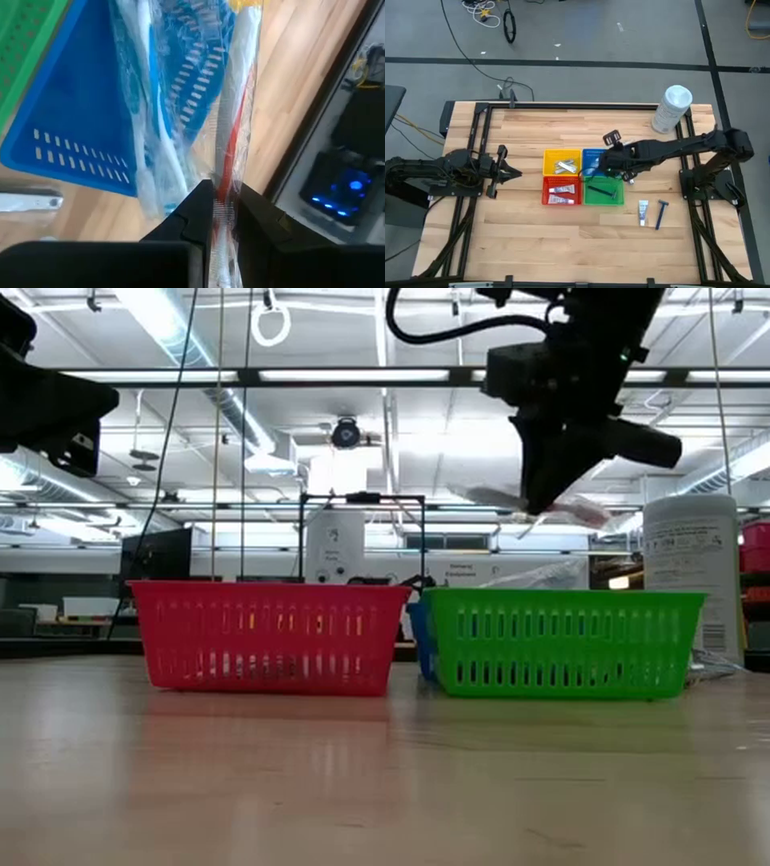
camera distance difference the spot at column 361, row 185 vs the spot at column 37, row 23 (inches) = 83
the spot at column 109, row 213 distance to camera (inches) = 10
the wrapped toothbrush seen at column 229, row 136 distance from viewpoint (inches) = 4
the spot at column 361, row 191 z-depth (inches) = 88
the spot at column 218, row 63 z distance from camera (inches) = 8
